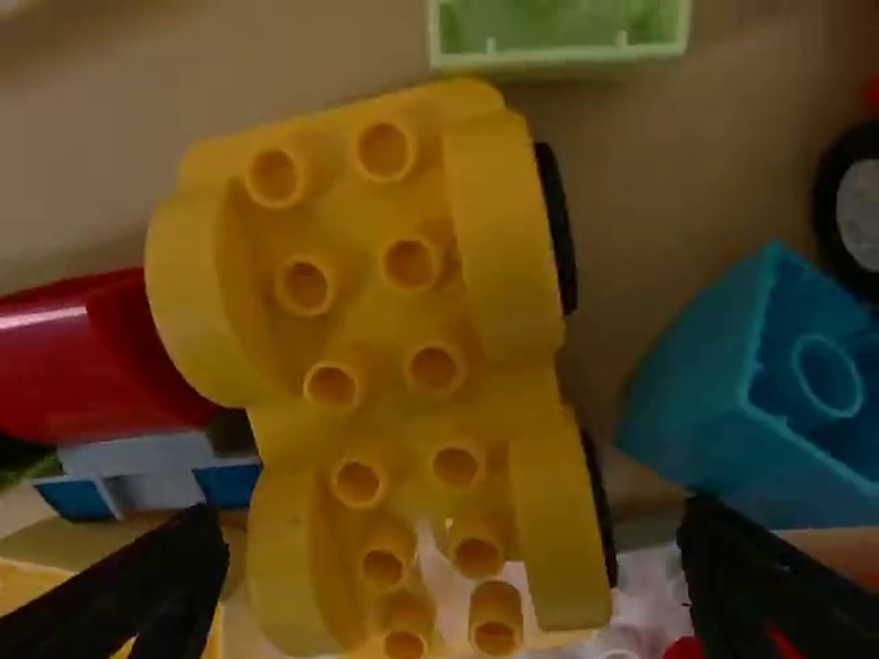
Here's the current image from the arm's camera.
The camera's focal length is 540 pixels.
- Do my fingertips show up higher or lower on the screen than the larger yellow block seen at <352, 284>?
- lower
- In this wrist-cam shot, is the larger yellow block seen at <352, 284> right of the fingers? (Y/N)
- N
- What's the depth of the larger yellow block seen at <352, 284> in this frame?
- 76 mm
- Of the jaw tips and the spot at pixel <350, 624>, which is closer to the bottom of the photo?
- the spot at pixel <350, 624>
